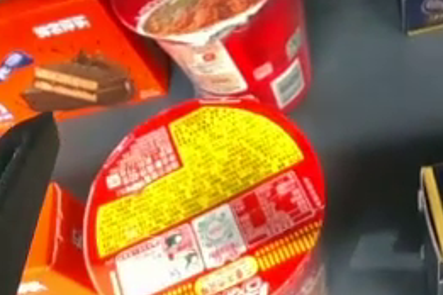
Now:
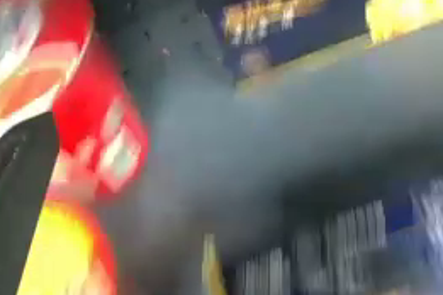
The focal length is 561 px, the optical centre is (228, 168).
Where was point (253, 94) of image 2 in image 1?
[424, 43]
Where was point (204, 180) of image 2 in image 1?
[365, 122]
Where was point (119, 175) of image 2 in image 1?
[281, 105]
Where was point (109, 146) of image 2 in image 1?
[282, 73]
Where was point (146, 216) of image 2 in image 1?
hidden
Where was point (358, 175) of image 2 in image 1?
out of view
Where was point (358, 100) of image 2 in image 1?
out of view
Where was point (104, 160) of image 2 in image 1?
[274, 86]
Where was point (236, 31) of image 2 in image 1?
out of view
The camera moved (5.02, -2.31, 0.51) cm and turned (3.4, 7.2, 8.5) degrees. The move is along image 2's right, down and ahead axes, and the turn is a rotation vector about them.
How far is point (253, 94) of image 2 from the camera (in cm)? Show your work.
In image 1: (424, 43)
Lens distortion: small
Corrected for the turn = (424, 43) rotated by (-3.4, -7.2, -8.5) degrees = (329, 60)
Disparity in x = 329 - 253 = 76 px
Pixels from centre = 329 - 228 = 101 px
Depth = (focal length * move right - pixels from centre * move ahead) / disparity = (561 * 5.02 - 101 * 0.51) / 76 = (2816.22 - 51.51) / 76 = 2764.71 / 76 = 36.4 cm
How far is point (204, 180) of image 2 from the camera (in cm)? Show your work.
In image 1: (365, 122)
Lens distortion: small
Corrected for the turn = (365, 122) rotated by (-3.4, -7.2, -8.5) degrees = (286, 142)
Disparity in x = 286 - 204 = 82 px
Pixels from centre = 286 - 228 = 58 px
Depth = (focal length * move right - pixels from centre * move ahead) / disparity = (561 * 5.02 - 58 * 0.51) / 82 = (2816.22 - 29.58) / 82 = 2786.64 / 82 = 34.0 cm
